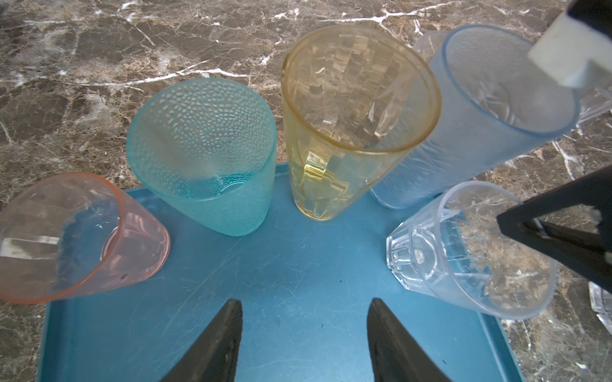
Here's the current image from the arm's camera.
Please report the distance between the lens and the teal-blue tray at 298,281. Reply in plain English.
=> The teal-blue tray at 298,281 is at a depth of 8.1 inches.
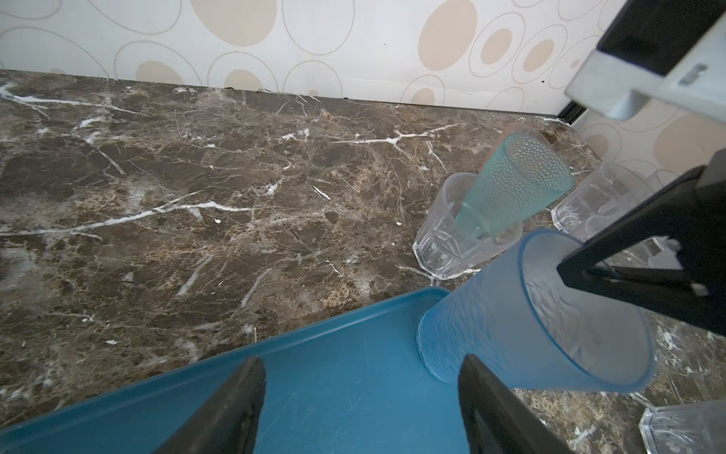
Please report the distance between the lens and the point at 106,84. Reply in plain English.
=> The point at 106,84 is at a depth of 12.8 inches.
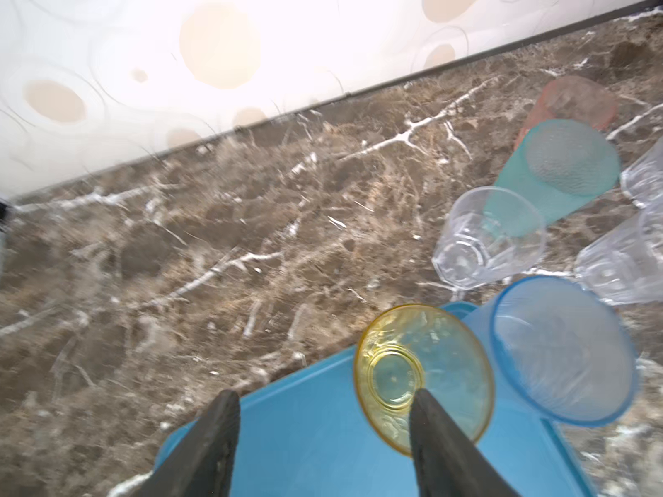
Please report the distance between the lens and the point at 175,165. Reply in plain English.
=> The point at 175,165 is at a depth of 16.7 inches.
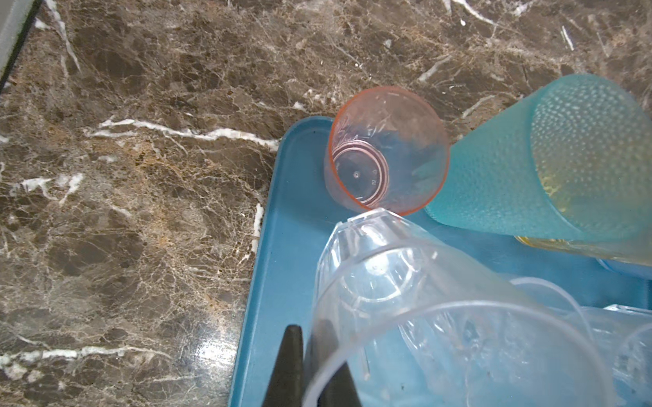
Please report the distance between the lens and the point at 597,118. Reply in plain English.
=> The point at 597,118 is at a depth of 6.0 inches.
